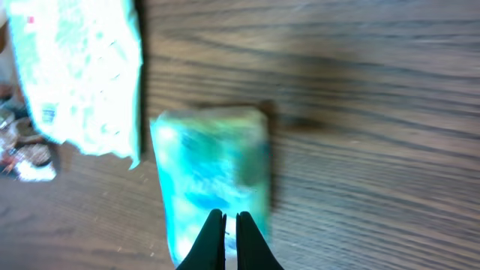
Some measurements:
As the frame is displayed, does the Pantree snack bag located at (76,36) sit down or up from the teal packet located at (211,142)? Up.
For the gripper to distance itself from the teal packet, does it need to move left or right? Right.
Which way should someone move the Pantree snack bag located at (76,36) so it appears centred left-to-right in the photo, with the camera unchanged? Right.
